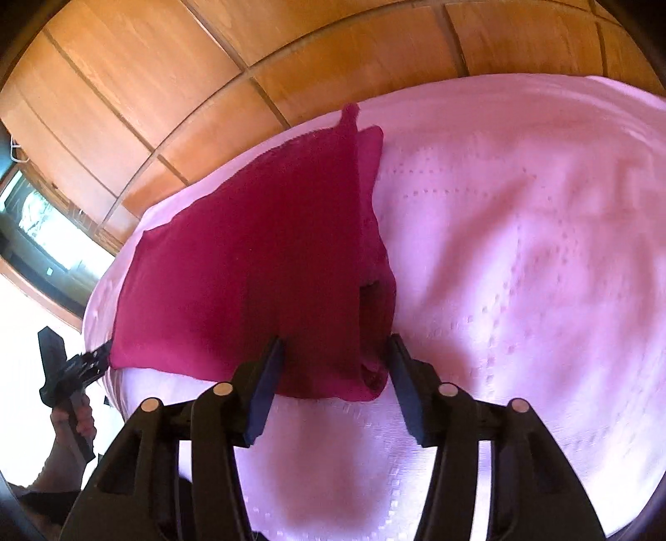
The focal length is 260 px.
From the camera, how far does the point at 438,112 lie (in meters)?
0.272

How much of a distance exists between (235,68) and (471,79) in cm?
46.0

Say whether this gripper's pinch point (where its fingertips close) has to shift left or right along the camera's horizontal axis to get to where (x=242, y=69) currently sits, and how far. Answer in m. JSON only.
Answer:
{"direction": "left", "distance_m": 0.187}

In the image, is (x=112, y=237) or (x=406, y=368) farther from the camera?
(x=112, y=237)

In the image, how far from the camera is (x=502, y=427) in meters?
0.059

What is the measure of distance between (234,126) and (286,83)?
175mm

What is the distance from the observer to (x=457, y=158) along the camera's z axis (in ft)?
0.610

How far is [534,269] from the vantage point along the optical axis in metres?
0.115

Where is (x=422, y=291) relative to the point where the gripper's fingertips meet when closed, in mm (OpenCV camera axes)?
(50, -28, 13)

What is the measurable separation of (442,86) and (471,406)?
0.477 metres

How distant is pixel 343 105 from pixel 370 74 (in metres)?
0.090

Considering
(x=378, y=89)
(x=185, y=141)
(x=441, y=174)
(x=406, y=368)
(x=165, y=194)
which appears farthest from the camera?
(x=165, y=194)

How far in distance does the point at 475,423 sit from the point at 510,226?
0.129m

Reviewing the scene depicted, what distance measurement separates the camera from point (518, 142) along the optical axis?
168 mm

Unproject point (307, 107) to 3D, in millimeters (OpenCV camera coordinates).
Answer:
(-53, -353, 458)

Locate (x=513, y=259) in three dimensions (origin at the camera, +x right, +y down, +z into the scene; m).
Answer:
(0.105, -0.010, 0.124)

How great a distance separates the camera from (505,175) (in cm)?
15.5

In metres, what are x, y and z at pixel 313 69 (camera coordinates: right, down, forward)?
(-0.037, -0.397, 0.380)

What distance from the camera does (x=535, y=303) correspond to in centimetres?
10.6

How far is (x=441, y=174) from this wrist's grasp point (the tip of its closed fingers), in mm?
156

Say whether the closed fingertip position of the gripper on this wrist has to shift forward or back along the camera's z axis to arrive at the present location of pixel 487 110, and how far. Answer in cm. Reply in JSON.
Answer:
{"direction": "forward", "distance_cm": 10.7}

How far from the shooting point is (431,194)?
0.177m

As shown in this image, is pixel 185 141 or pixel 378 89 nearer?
pixel 378 89

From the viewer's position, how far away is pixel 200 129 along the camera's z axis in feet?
1.687

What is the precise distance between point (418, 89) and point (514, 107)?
18.7 centimetres

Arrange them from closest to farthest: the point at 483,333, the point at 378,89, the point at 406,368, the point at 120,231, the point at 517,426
the point at 517,426, the point at 406,368, the point at 483,333, the point at 378,89, the point at 120,231

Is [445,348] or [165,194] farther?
[165,194]
